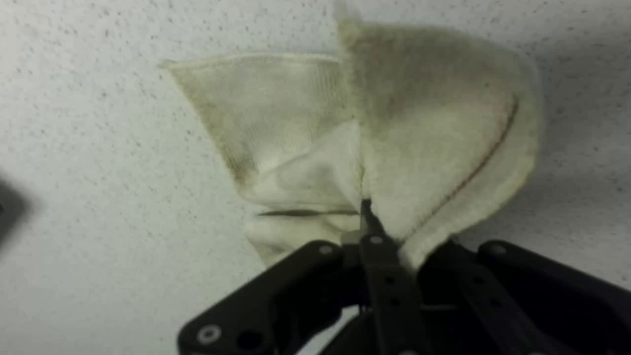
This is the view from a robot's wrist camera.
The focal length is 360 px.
Input: How far away from the viewer does the spot at 40,67 sit, in millimetres?
Output: Roughly 205mm.
Input: I'd like the distance from the camera to the towel at 433,123. Report lengths in millimetres.
Output: Estimated at 147mm.
Input: What depth does the camera see the spot at 135,250 at, in millimetres?
Output: It's about 281mm away.
Input: How far into the scene is the spot at 228,163, counting from the camera, in millimetres?
Output: 221mm or so.
